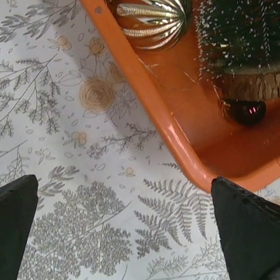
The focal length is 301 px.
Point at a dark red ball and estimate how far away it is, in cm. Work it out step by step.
Pixel: (247, 111)
Endpoints: (222, 111), (265, 114)
Span in pixels = sqrt((265 - 222)**2 + (114 - 111)**2) = 43 px
True span ~ 4.5 cm
Depth = focal length * true span / span in pixels = 301 * 4.5 / 43 = 31.5 cm
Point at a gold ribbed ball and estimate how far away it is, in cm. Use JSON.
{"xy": [152, 11], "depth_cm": 27.2}
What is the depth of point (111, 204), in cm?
33.8
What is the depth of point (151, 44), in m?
0.288
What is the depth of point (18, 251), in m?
0.124
